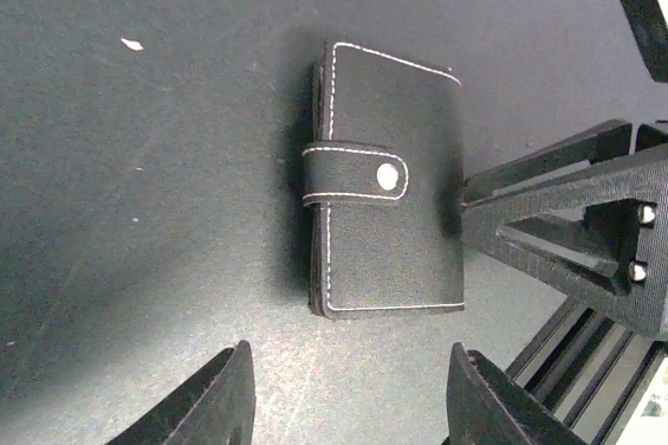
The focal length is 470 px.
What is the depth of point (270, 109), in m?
0.176
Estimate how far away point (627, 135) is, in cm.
20.1
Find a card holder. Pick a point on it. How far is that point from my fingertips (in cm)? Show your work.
Where the fingertips would meet: at (351, 373), depth ≈ 9.6 cm
Card holder: at (383, 167), depth ≈ 17.4 cm
Forward = object depth - fingertip depth = 17.4 - 9.6 = 7.8 cm
Right of the fingertips ≈ 1.3 cm
Down from the fingertips ≈ -5.0 cm
Straight-line distance = sqrt(forward^2 + right^2 + down^2) = sqrt(7.8^2 + 1.3^2 + (-5.0)^2) = 9.4 cm
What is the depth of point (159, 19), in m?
0.156
